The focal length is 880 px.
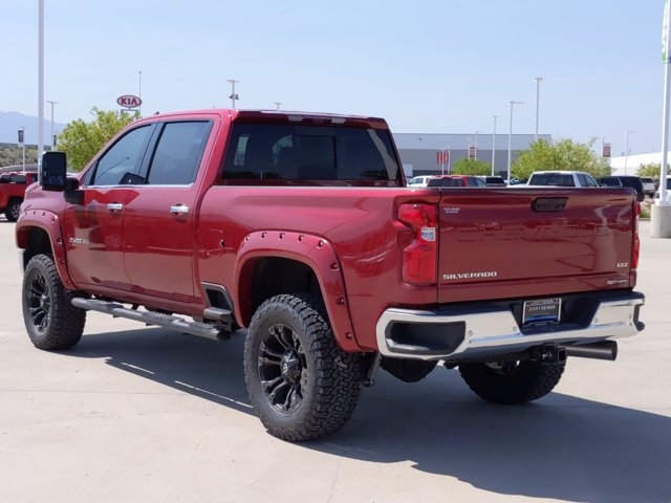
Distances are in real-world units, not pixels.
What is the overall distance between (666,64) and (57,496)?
23.7 meters

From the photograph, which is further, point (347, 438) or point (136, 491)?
point (347, 438)

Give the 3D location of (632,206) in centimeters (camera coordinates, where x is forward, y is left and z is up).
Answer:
(550, -185, 28)

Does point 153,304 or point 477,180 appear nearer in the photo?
point 153,304

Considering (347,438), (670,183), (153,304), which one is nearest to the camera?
(347,438)

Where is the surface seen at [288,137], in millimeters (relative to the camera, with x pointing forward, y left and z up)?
(6629, 350, 854)

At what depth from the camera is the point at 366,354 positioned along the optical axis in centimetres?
536

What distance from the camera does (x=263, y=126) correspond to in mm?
6488

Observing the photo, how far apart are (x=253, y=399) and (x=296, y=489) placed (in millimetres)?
1088

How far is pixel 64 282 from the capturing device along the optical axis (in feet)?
25.5

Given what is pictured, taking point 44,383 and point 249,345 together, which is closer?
point 249,345

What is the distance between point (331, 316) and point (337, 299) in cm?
11

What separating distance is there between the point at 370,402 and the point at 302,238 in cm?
186

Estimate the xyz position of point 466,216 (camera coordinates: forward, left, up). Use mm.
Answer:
(4684, -692, 186)

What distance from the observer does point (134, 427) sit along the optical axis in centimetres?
578

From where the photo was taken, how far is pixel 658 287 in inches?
519

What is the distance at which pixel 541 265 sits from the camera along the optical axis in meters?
5.04

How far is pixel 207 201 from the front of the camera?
6.03 metres

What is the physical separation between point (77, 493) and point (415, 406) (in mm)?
2714

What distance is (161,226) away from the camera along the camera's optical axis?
6.44 meters

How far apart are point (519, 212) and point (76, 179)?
4225mm

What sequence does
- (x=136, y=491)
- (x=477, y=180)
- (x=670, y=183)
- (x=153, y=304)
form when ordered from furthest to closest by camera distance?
(x=670, y=183) > (x=477, y=180) > (x=153, y=304) > (x=136, y=491)

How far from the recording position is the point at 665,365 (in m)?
7.86
